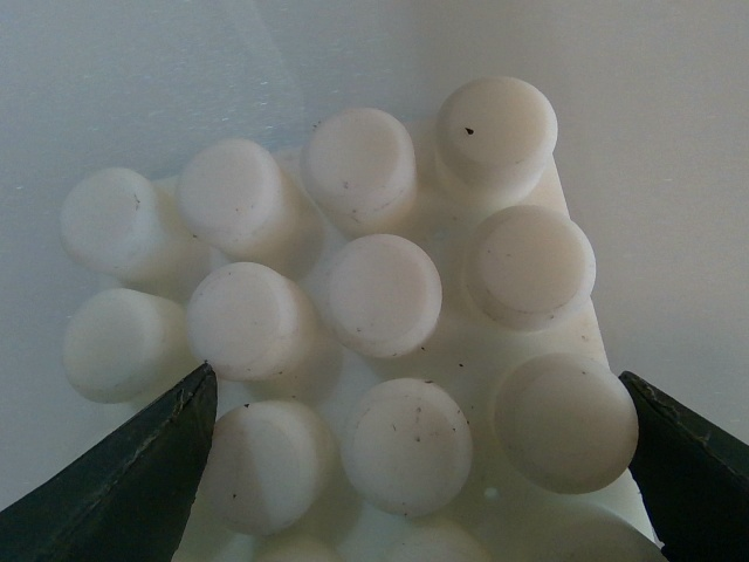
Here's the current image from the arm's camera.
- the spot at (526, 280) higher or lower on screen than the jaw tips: Higher
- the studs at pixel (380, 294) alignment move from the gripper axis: Left: 1 centimetre; up: 2 centimetres
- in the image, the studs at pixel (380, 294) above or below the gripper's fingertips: Above
